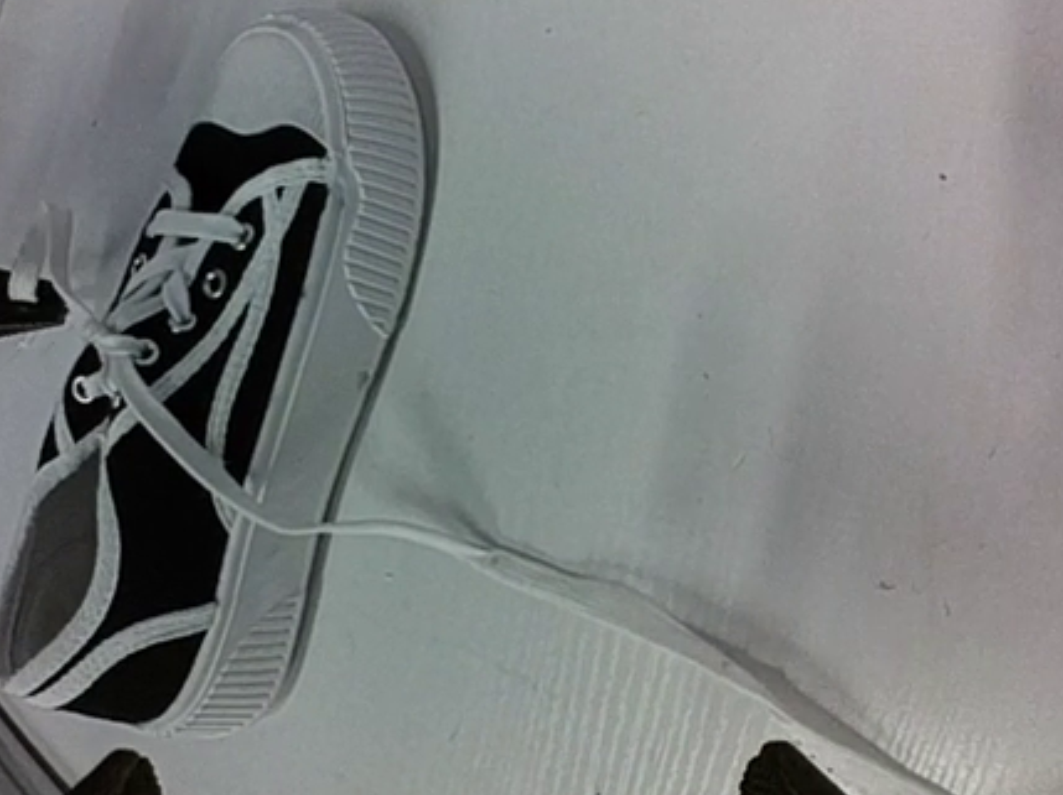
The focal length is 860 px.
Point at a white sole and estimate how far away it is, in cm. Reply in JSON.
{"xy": [363, 261], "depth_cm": 24.0}
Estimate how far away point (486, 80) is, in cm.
25.0
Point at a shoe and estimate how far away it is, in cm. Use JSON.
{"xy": [154, 603], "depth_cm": 22.4}
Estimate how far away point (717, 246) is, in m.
0.199
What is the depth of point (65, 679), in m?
0.221
